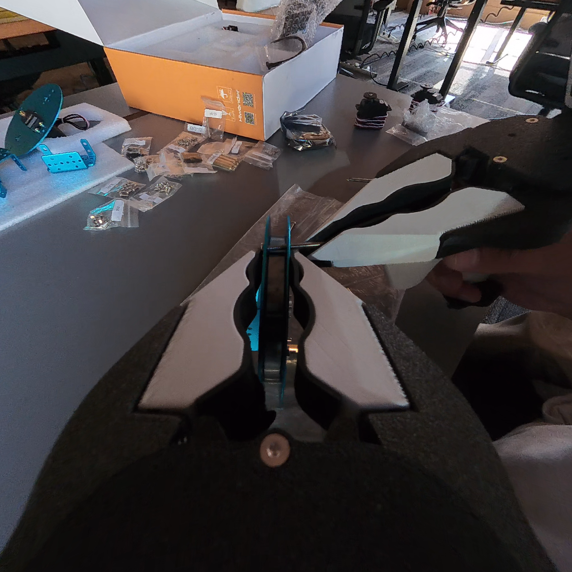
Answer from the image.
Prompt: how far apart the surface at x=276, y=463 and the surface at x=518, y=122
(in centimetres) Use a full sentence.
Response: The Euclidean distance from the surface at x=276, y=463 to the surface at x=518, y=122 measures 21.4 centimetres.

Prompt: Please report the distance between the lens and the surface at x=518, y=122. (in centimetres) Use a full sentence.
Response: In camera coordinates, the surface at x=518, y=122 has a depth of 15.5 centimetres.

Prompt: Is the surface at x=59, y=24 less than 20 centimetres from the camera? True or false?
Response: False.

